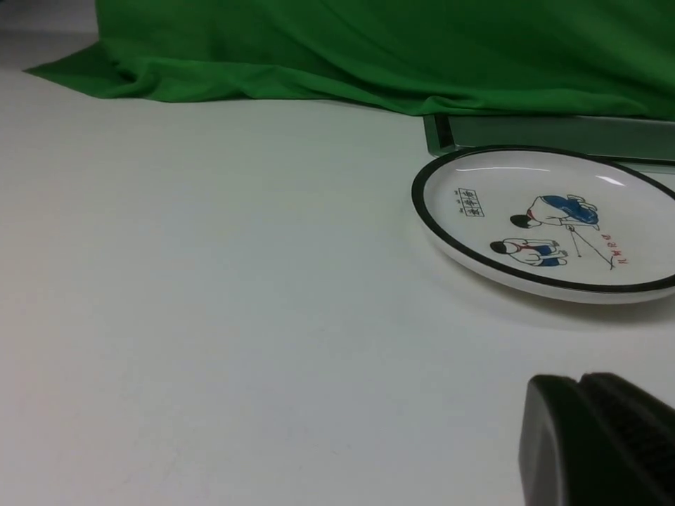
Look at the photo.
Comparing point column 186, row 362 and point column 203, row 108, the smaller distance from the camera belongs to point column 186, row 362.
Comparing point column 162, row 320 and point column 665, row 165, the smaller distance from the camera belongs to point column 162, row 320.
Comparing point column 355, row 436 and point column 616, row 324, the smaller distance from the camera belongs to point column 355, row 436.
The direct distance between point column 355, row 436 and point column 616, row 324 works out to 6.8 inches.
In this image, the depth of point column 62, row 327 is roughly 13.5 inches.
